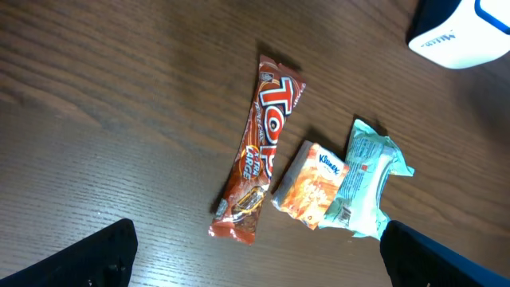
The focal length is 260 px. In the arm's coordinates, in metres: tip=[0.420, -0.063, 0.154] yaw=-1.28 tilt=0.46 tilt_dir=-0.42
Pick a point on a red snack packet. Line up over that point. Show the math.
Red snack packet: at (280, 87)
Going straight down, the gripper lands at: (203, 161)
Error right in the image ≈ 0.063 m
Error up in the image ≈ 0.069 m
Image right, in the arm's axes = (cos(yaw), sin(yaw)) = (cos(-1.28), sin(-1.28)) = (0.287, -0.958)
Image up, in the arm's axes = (-sin(yaw), cos(yaw)) = (0.958, 0.287)
Move = error right * image right + error up * image up = 0.063 * (0.287, -0.958) + 0.069 * (0.958, 0.287) = (0.084, -0.041) m
New position = tip + move = (0.420, -0.063) + (0.084, -0.041) = (0.504, -0.104) m
Length of the move = sqrt(0.084^2 + (-0.041)^2) = 0.093 m
Already lined up (within 0.02 m)? 0.093 >= 0.02, so no
